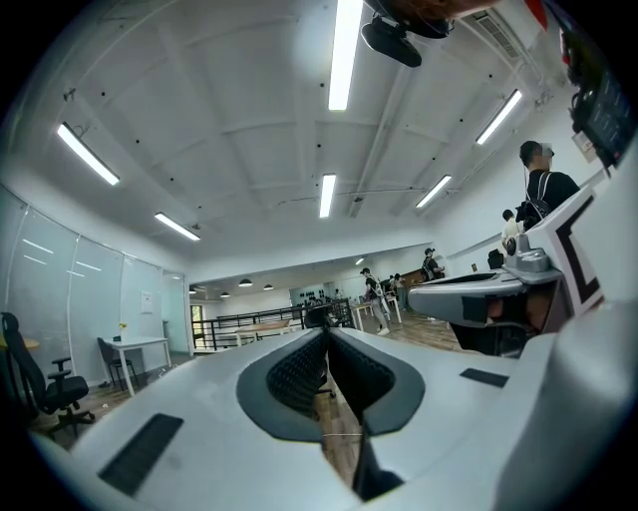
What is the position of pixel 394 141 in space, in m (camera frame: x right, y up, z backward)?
(1.299, 2.075, -2.198)

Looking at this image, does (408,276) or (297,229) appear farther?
(408,276)

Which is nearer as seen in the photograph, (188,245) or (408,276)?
(188,245)

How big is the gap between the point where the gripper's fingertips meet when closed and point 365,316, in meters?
5.644

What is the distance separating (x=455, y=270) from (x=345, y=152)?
4.882m

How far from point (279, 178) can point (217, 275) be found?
3106 millimetres

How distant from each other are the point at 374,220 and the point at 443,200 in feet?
7.800

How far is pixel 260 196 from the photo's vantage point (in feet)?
10.822

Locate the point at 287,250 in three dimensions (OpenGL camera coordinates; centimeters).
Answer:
(-96.1, 14.5, -405.3)

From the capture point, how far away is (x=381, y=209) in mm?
4485

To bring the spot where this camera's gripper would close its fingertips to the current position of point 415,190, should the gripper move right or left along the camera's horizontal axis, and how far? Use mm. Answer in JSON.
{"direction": "right", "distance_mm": 2497}

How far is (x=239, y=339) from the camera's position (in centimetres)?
248.3

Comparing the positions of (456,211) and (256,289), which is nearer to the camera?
(456,211)

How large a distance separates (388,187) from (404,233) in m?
1.676

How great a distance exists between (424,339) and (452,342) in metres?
0.555

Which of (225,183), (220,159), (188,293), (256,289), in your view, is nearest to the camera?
(220,159)

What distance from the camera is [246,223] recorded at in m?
4.164

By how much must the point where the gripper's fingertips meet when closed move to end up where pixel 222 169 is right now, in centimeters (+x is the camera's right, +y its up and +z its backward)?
(-191.6, 170.2, -222.7)

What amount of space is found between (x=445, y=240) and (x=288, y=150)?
5.183 metres

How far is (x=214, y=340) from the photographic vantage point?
130.01 inches

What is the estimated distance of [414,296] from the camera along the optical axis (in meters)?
0.123

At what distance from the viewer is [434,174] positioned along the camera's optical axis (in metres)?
3.094

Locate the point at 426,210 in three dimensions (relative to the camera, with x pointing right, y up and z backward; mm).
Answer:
(3537, 1549, -4452)

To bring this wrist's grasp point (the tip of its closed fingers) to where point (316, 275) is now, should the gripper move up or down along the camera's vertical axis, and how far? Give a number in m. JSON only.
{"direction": "down", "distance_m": 0.668}

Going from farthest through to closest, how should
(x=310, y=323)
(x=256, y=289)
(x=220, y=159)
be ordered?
(x=256, y=289), (x=220, y=159), (x=310, y=323)

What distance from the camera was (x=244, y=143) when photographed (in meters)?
2.014

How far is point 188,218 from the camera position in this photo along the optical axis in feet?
9.664
